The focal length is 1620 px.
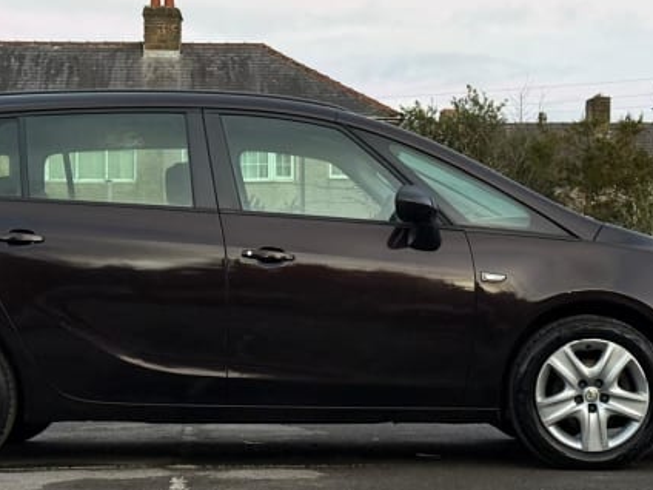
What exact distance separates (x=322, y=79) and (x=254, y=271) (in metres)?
42.5

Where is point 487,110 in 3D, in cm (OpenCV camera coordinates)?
(504, -422, 5107)

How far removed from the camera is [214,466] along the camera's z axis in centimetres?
779

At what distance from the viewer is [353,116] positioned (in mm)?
7854

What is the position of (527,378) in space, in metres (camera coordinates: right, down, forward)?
(0.91, 0.61, 7.40)

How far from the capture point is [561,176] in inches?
1987

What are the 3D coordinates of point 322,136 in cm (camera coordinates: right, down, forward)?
(-2, -52, 773)

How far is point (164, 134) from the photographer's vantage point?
7.68 m

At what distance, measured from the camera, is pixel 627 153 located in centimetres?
4860

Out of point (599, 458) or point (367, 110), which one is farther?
point (367, 110)

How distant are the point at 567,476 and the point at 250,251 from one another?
1.76m

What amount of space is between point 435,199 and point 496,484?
1.37 meters

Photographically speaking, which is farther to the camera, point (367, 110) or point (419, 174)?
point (367, 110)

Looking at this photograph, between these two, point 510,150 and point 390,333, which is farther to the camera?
point 510,150

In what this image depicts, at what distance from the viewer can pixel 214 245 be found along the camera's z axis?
742cm

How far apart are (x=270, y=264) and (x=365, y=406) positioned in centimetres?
79

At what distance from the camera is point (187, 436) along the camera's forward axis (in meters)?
9.35

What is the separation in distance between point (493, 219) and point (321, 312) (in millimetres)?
936

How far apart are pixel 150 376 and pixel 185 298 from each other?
0.40 metres

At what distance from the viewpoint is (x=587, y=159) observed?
161 feet

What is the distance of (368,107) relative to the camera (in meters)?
48.8
